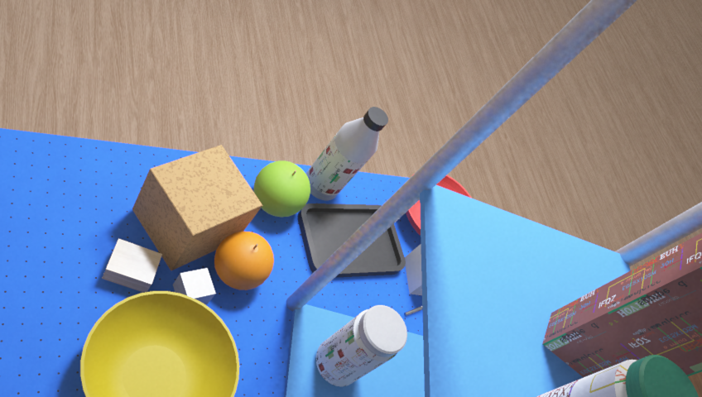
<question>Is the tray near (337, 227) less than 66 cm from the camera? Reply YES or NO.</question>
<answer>NO</answer>
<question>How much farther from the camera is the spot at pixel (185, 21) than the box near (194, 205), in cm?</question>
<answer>119.1 cm</answer>
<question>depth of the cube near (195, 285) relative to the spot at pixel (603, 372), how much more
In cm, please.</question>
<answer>28.6 cm</answer>
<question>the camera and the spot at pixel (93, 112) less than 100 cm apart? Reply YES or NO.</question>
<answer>NO</answer>
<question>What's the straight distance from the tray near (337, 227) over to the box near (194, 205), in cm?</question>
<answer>25.6 cm</answer>
